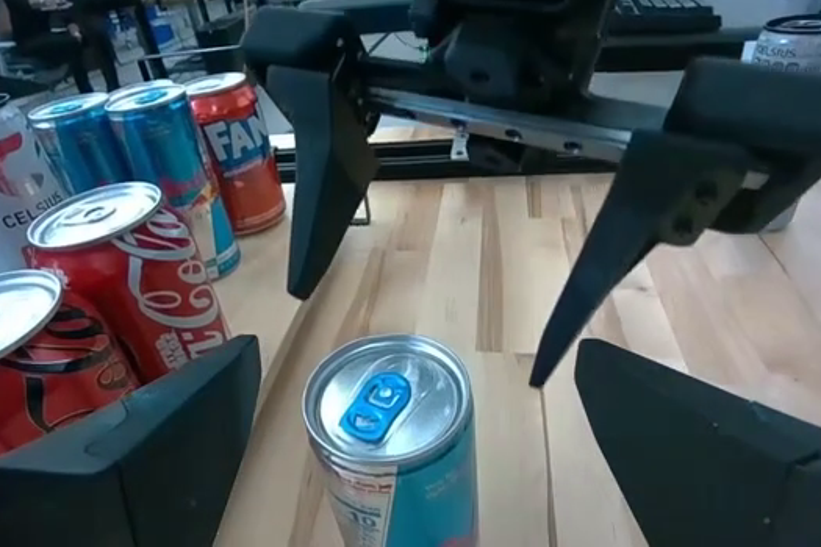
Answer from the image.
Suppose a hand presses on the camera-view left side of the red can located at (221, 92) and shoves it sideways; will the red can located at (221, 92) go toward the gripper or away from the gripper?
toward the gripper

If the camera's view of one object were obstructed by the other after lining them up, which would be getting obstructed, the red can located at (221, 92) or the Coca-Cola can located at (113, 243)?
the red can

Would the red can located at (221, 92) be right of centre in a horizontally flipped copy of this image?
yes

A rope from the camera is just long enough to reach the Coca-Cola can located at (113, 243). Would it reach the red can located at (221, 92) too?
no

